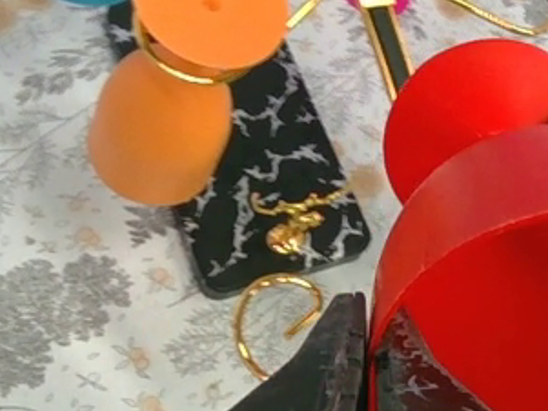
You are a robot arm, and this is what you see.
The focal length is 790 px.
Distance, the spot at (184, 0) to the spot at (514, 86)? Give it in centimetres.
18.2 centimeters

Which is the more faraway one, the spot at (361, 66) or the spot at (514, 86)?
the spot at (361, 66)

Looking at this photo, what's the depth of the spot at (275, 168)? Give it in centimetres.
62.4 centimeters

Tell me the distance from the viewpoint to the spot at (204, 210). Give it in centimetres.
59.4 centimeters

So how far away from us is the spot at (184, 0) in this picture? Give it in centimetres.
37.5 centimeters

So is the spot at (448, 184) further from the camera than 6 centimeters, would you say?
yep

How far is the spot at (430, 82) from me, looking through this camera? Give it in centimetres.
25.8 centimeters

